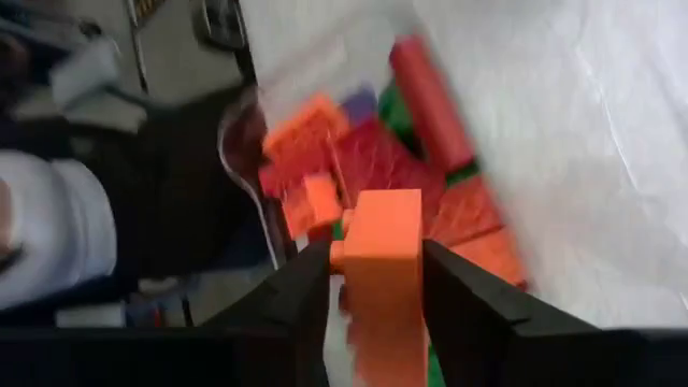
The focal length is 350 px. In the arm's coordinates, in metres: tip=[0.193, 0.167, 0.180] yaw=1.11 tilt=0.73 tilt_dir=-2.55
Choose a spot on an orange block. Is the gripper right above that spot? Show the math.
Orange block: pixel (383, 232)
Where the gripper would land: (491, 222)
Gap right in the image ≈ 0.009 m (as if seen from straight overhead; perspective puts the point's pixel left of the landing spot)
Gap up in the image ≈ 0.008 m (as if seen from straight overhead; perspective puts the point's pixel below the landing spot)
Image right, in the arm's axes = (cos(yaw), sin(yaw)) = (cos(1.11), sin(1.11)) = (0.445, 0.896)
Image up, in the arm's axes = (-sin(yaw), cos(yaw)) = (-0.896, 0.445)
Move = gap right × image right + gap up × image up = 0.009 × (0.445, 0.896) + 0.008 × (-0.896, 0.445) = (-0.003, 0.012) m
Target = tip + move = (0.193, 0.167) + (-0.003, 0.012) = (0.190, 0.179) m
Length of the move = √((-0.003)² + 0.012²) = 0.012 m
Lined up (within 0.02 m)? 0.012 < 0.02, so yes
